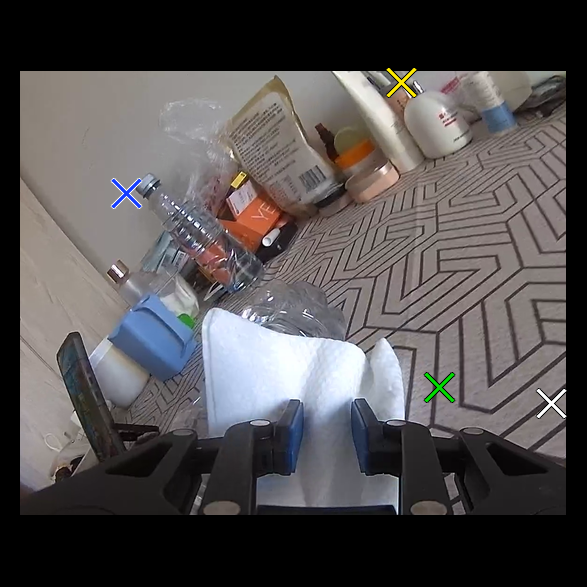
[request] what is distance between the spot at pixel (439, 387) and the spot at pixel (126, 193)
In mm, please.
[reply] 941 millimetres
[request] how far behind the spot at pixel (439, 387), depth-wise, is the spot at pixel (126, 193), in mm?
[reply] 710 millimetres
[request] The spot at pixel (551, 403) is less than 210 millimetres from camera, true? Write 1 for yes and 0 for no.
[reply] 1
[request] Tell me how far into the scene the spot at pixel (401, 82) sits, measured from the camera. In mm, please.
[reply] 380 millimetres
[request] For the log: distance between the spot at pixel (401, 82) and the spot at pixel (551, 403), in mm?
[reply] 423 millimetres
